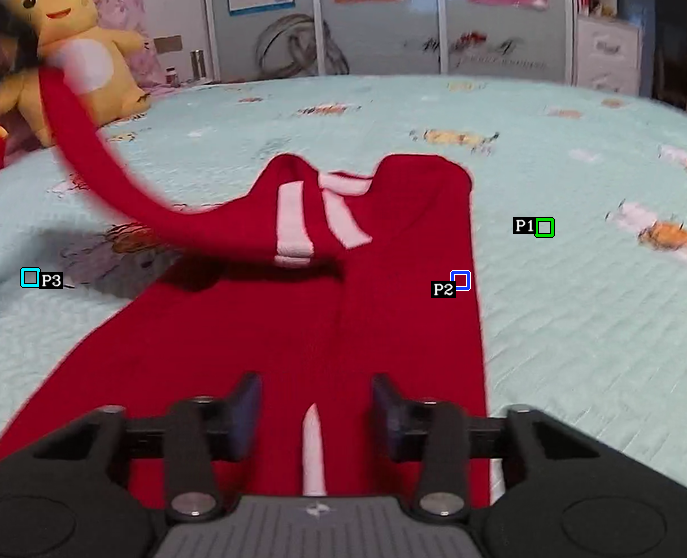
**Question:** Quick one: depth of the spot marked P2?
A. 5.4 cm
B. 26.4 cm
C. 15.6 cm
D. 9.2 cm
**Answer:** B

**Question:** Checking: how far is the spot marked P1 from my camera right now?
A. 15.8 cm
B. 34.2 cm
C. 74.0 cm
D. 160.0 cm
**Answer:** B

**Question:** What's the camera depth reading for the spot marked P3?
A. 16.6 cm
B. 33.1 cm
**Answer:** B

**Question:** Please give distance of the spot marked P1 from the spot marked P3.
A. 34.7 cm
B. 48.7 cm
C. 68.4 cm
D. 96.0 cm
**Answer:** B

